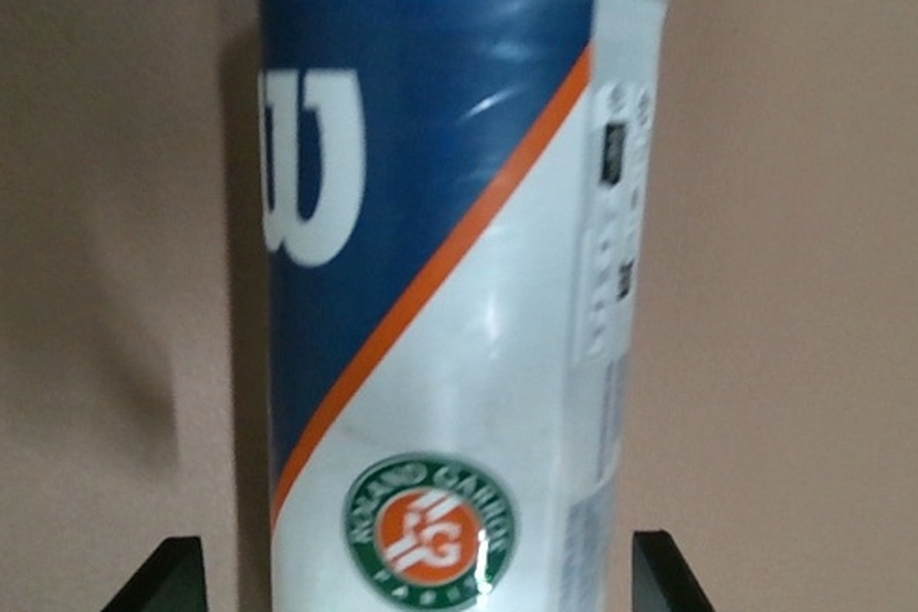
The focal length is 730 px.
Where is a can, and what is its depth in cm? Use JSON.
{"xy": [447, 318], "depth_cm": 12.4}
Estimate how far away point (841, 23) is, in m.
0.208
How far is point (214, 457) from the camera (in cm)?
17.8
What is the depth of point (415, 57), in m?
0.115
